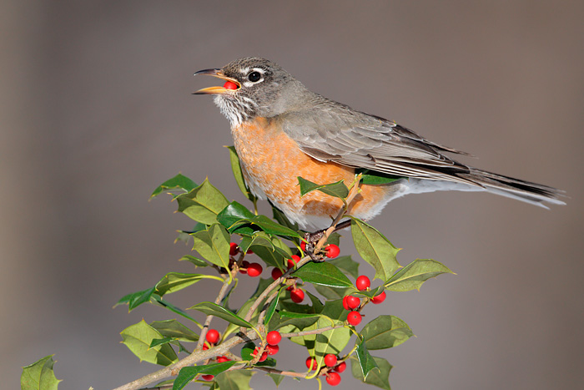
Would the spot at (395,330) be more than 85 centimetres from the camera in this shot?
no
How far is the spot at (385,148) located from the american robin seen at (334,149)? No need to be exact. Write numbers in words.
four centimetres
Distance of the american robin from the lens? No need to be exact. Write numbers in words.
forty-seven centimetres
